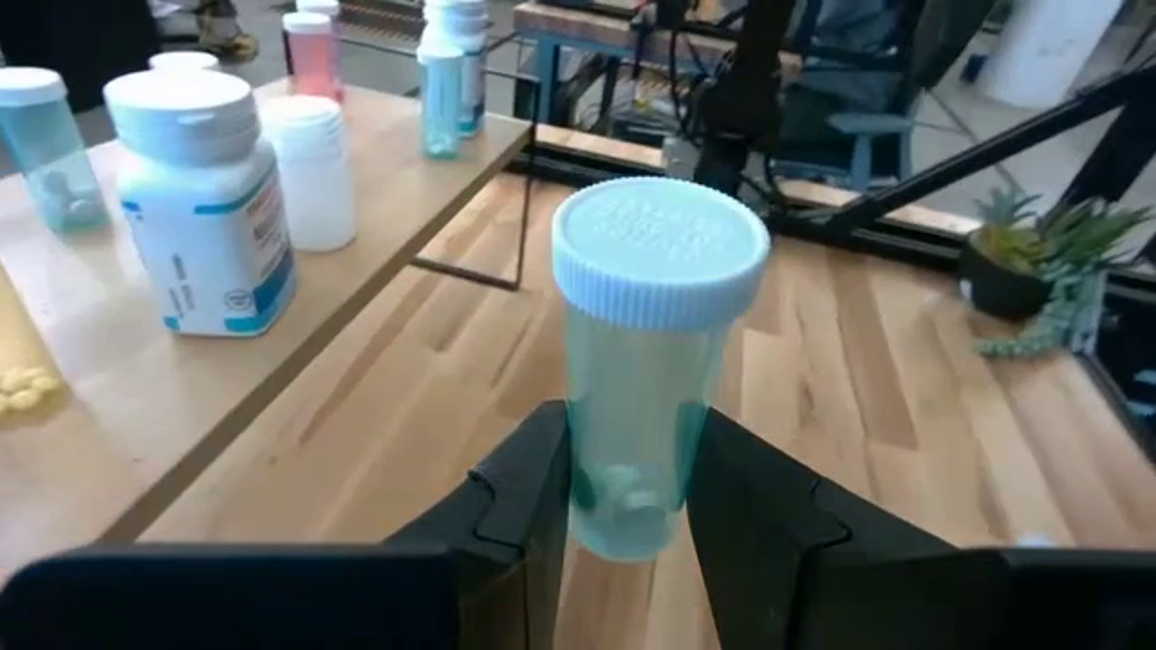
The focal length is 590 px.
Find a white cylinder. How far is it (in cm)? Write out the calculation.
Location: (302, 123)
Edges: (297, 96), (327, 250)
Apparent span = sqrt((327 - 297)^2 + (250 - 96)^2) = 157 px
Physical span: about 6.5 cm
Depth = focal length * physical span / apparent span = 590 * 6.5 / 157 = 24.4 cm
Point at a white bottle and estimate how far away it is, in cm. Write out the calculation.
Location: (199, 186)
Edges: (177, 70), (226, 335)
Apparent span = sqrt((226 - 177)^2 + (335 - 70)^2) = 269 px
Physical span: about 8.8 cm
Depth = focal length * physical span / apparent span = 590 * 8.8 / 269 = 19.3 cm
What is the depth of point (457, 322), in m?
0.470
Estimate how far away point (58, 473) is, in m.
0.162
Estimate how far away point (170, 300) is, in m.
0.200
